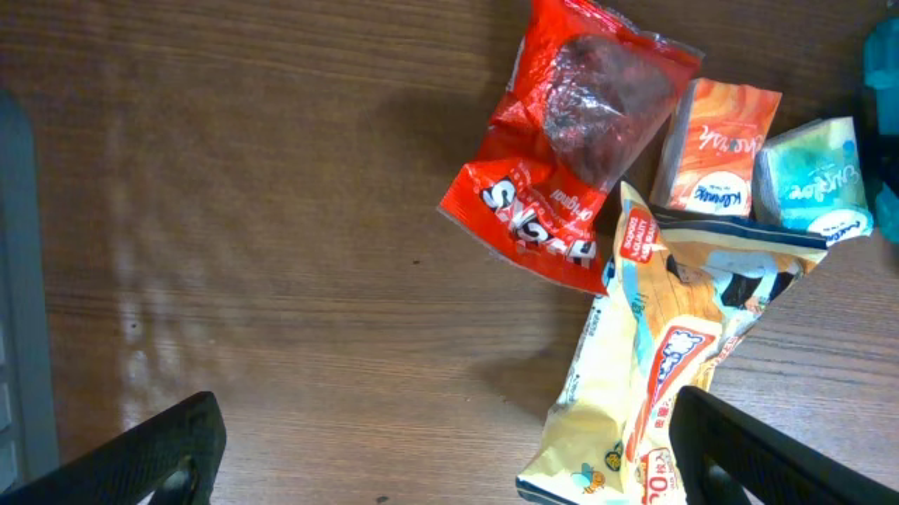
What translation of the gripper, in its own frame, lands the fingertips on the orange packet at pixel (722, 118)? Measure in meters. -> Right by 0.153 m / up by 0.029 m / forward by 0.191 m.
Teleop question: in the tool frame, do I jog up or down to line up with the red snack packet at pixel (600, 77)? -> Up.
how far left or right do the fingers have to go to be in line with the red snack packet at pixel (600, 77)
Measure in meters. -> Right by 0.079 m.
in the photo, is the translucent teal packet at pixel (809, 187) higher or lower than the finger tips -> Higher.
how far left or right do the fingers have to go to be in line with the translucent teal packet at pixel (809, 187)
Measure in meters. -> Right by 0.212 m.
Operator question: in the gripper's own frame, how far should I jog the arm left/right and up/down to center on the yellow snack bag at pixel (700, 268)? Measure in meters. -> Right by 0.133 m / down by 0.041 m.
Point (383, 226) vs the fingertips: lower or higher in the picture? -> Higher.
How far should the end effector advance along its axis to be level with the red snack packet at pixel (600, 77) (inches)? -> 7.4 in.
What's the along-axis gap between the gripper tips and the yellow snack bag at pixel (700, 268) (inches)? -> 5.6 in.
